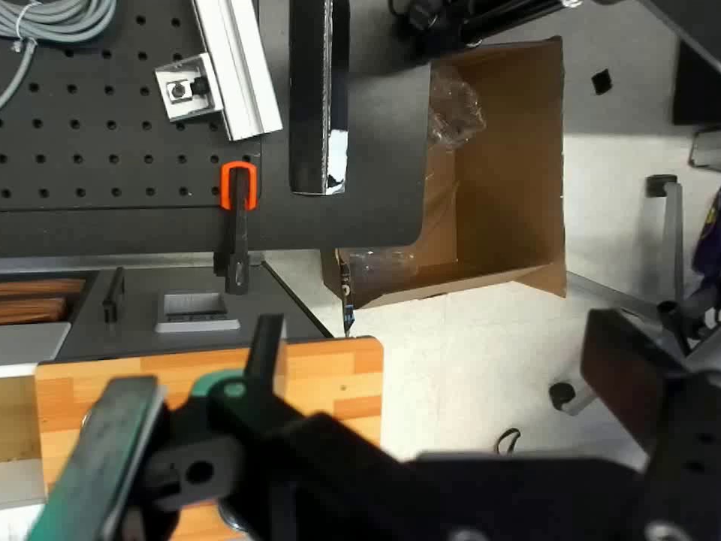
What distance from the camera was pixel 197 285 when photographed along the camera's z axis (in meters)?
0.900

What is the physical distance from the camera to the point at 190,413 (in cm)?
11.2

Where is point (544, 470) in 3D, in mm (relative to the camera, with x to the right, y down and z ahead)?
(31, 34, 95)

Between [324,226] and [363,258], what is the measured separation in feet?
2.120

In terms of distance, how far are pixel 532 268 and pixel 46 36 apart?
2.793ft

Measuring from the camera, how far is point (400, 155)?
512 millimetres

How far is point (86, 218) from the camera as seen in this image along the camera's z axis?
1.392 ft

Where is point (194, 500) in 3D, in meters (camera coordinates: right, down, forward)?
(-0.034, 0.047, 0.112)

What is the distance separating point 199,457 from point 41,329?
2.227 ft

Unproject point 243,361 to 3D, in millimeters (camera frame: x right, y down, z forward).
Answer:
(-134, 104, 627)

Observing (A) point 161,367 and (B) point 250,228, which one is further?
(A) point 161,367

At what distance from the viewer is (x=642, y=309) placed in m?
1.389

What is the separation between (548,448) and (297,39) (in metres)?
1.413

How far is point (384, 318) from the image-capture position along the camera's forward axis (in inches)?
51.57

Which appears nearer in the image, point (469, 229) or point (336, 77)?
point (336, 77)

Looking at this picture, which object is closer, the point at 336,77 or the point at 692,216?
the point at 336,77

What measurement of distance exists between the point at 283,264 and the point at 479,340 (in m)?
0.542

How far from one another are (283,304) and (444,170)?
604mm

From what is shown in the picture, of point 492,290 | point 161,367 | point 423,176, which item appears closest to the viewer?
point 423,176

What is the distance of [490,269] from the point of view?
119.8 cm

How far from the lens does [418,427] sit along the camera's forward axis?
4.609ft

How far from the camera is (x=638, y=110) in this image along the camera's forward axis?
145.0 centimetres

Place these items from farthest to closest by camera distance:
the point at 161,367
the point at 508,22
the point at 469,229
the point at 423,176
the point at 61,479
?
the point at 469,229 > the point at 161,367 > the point at 423,176 > the point at 508,22 > the point at 61,479
